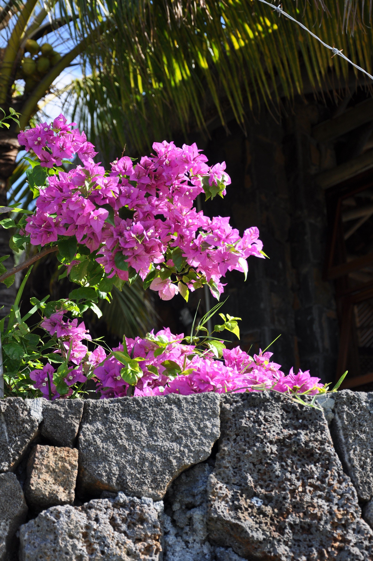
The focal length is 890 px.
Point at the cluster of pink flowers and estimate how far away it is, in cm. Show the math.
Location: (160, 367)
Edges: (32, 372), (322, 385)
Size in pixels = sqrt((322 - 32)^2 + (385 - 372)^2) = 290 px
Real size: about 75.8 cm
Depth = focal length * real size / size in pixels = 890 * 75.8 / 290 = 232.6 cm
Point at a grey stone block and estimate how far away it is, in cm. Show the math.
Location: (144, 441)
Edges: (79, 463), (218, 417)
Size in pixels = sqrt((218 - 79)^2 + (463 - 417)^2) = 146 px
Real size: about 34.5 cm
Depth = focal length * real size / size in pixels = 890 * 34.5 / 146 = 210.3 cm
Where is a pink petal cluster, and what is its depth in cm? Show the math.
Location: (146, 202)
Edges: (19, 142), (262, 256)
Size in pixels = sqrt((262 - 19)^2 + (256 - 142)^2) = 268 px
Real size: about 67.3 cm
Depth = focal length * real size / size in pixels = 890 * 67.3 / 268 = 223.5 cm
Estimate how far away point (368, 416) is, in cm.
218.7
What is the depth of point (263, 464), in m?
2.107
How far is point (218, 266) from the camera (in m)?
2.265
